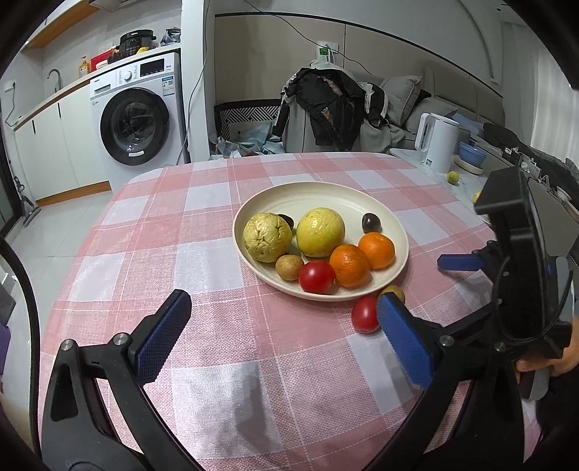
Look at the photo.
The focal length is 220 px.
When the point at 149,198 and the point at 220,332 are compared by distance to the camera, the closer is the point at 220,332.
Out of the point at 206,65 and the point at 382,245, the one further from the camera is the point at 206,65.
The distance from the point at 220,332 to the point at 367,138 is 1.18 m.
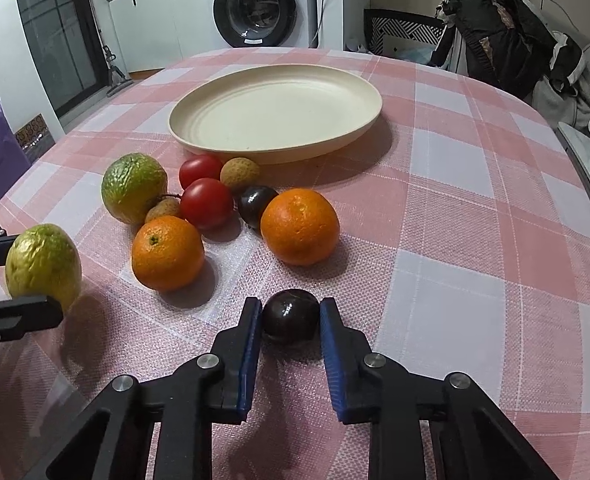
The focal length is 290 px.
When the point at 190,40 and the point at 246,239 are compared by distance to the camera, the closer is the point at 246,239.
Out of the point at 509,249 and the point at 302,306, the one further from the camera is the point at 509,249.
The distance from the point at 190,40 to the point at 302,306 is 2.00 m.
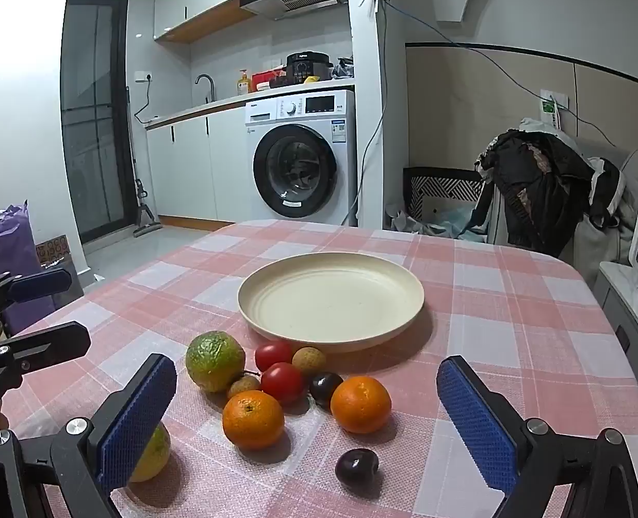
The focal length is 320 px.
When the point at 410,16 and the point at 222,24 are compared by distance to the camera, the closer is the point at 410,16.
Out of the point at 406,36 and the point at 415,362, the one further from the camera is the point at 406,36.
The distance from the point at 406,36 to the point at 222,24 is 1.47 m.
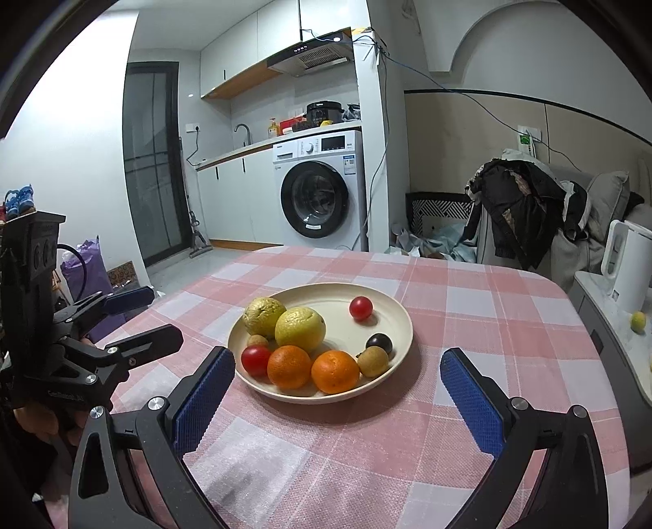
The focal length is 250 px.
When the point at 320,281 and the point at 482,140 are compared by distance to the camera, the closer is the point at 320,281.
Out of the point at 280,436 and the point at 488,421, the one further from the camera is the point at 280,436.
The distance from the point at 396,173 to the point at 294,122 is 1.03 m.
